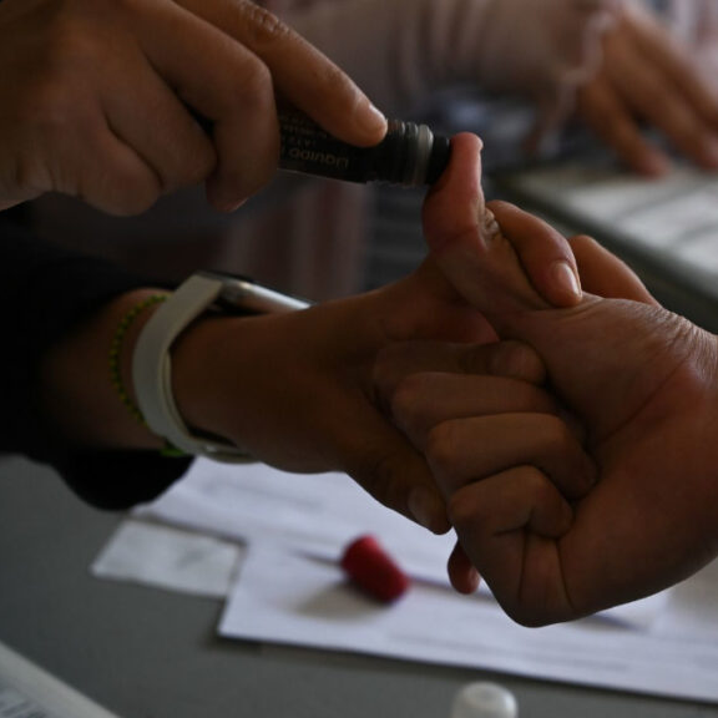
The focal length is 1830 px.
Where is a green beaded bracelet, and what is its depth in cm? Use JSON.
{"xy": [119, 354], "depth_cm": 70.7}
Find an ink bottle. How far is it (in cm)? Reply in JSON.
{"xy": [364, 162], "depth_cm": 61.8}
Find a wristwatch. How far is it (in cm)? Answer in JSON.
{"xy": [170, 330], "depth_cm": 69.6}
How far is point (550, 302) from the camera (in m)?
0.638
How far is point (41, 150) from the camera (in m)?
0.588
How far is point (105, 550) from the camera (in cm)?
72.0
